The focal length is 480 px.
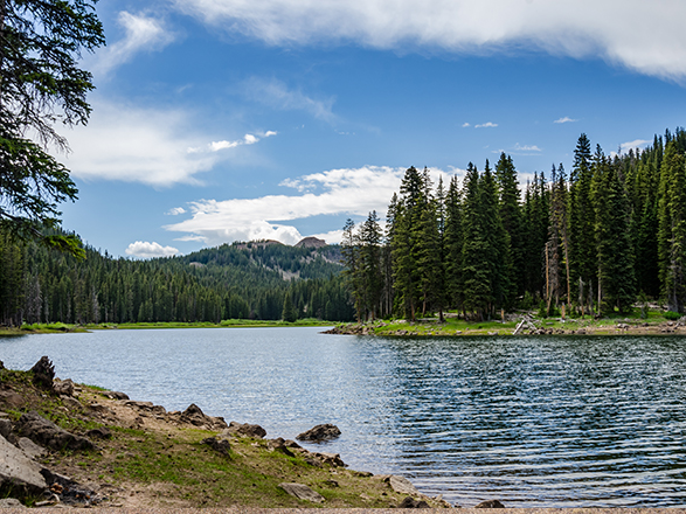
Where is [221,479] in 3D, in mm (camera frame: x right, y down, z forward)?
(-2346, 4290, 9269)

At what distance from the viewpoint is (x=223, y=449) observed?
36.8ft

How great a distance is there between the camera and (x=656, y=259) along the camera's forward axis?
72821mm

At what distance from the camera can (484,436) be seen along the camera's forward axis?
1672 cm

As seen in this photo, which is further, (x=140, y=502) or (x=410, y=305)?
(x=410, y=305)

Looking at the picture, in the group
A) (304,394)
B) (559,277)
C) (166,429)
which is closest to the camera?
(166,429)

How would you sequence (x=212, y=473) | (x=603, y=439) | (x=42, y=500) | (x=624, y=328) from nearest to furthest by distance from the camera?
(x=42, y=500) → (x=212, y=473) → (x=603, y=439) → (x=624, y=328)

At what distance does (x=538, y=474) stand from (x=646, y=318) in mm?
59275

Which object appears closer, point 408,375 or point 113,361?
point 408,375

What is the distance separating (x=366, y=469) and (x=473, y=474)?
299cm

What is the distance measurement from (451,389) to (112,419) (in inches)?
710

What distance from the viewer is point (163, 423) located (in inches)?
565

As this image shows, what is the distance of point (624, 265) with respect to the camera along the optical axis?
64692 mm

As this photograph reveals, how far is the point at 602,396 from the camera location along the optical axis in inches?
901

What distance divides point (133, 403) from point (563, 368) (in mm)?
25827

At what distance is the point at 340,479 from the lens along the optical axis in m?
11.6

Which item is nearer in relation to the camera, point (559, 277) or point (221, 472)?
point (221, 472)

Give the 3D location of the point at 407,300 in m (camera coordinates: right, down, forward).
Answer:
(9.80, 6.71, 74.52)

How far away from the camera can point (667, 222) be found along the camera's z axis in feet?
226

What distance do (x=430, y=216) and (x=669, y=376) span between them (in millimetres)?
45280

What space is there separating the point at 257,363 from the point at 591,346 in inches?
1169

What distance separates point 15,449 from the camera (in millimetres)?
8022

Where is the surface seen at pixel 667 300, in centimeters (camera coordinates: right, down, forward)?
(4288, 579, 6534)
